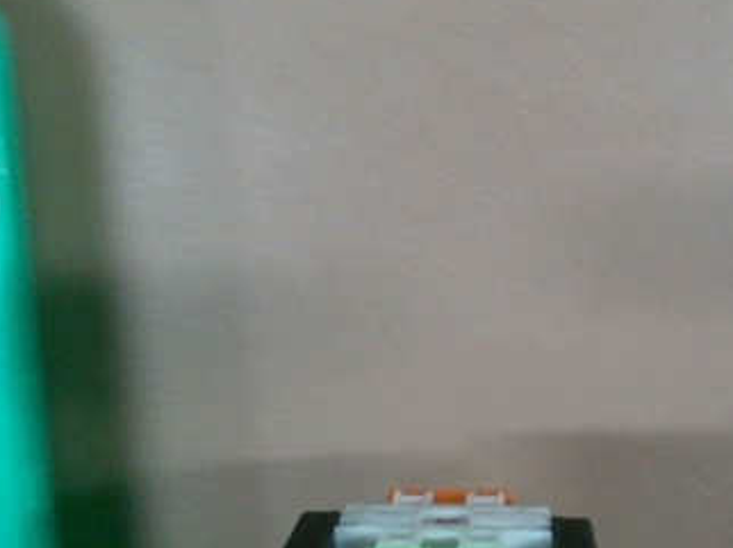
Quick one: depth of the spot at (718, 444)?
0.205 meters.
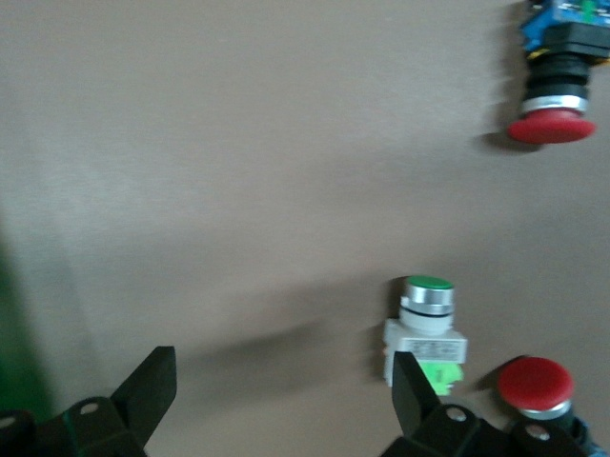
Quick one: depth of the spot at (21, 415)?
0.099 meters.
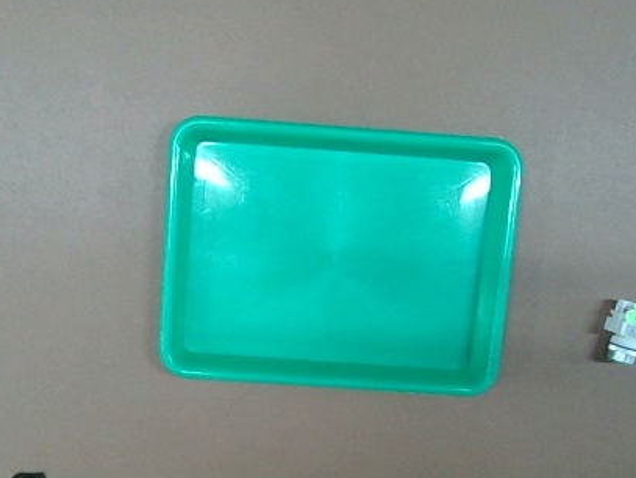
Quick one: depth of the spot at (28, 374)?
0.585 meters.
